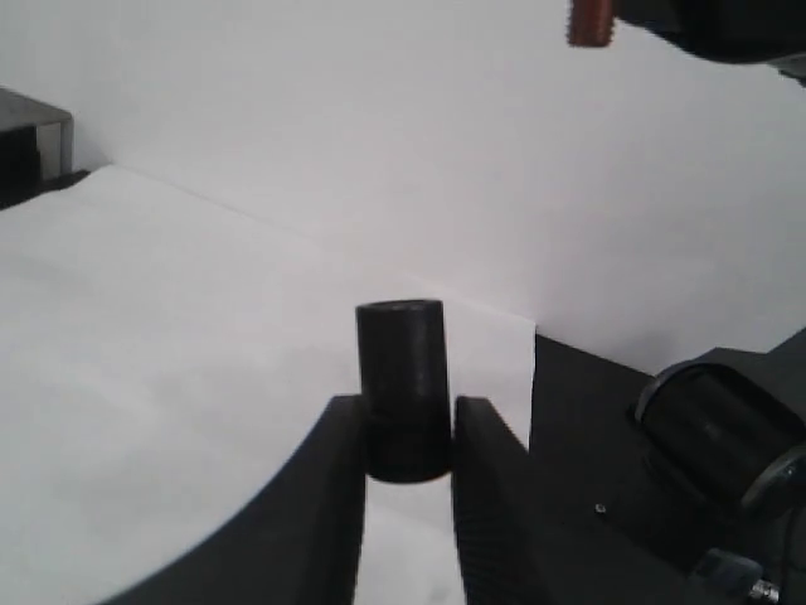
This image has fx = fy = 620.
> Please estimate the real-world length of the sleeve, taking its longest visible dimension. Use cm.
Approximately 3.3 centimeters.
> Need depth of the sleeve from the camera. Use cm.
Approximately 11.5 centimeters.
> How wide does the sleeve measure (cm)?
Approximately 1.6 centimeters.
